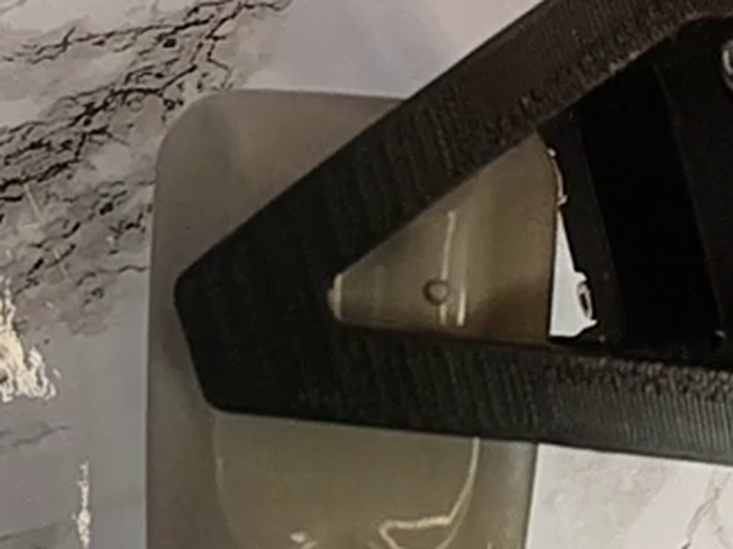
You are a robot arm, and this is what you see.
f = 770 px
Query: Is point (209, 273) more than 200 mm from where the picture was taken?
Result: No.
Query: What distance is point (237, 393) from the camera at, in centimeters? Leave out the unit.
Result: 8
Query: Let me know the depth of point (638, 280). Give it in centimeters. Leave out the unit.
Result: 11
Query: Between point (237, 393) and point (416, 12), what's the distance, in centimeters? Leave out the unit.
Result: 16
